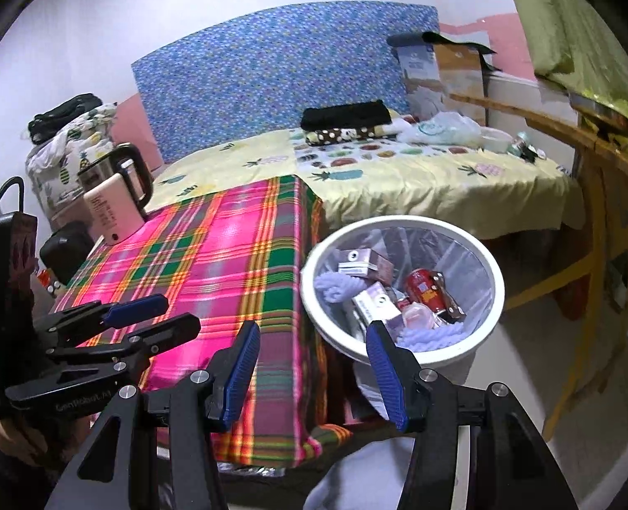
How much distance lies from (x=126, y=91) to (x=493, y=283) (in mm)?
1951

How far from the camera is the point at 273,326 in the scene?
25.4 centimetres

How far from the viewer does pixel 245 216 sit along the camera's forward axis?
459mm

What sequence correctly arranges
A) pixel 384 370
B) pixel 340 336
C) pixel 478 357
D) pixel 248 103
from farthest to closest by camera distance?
pixel 248 103
pixel 478 357
pixel 340 336
pixel 384 370

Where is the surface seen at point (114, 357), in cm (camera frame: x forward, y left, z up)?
(9.6, 10.5, -5.3)

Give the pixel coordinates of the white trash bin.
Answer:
(403, 288)

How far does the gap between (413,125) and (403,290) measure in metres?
0.91

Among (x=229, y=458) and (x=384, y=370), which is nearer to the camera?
(x=384, y=370)

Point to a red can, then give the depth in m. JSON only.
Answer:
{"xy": [424, 288], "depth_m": 0.341}

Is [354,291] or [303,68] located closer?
[354,291]

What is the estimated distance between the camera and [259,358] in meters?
0.22

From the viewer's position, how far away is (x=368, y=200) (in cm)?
64.1

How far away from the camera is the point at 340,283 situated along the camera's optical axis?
11.09 inches

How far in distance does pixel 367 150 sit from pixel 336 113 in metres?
0.32

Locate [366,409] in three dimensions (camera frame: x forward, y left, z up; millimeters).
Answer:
(378, -94, -267)

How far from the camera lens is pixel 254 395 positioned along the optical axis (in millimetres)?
195

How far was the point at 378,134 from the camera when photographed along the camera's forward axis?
41.67 inches

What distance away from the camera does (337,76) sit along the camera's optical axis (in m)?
1.21

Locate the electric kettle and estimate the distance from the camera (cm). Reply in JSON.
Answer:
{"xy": [118, 176], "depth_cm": 46.0}

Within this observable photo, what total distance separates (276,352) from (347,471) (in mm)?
144
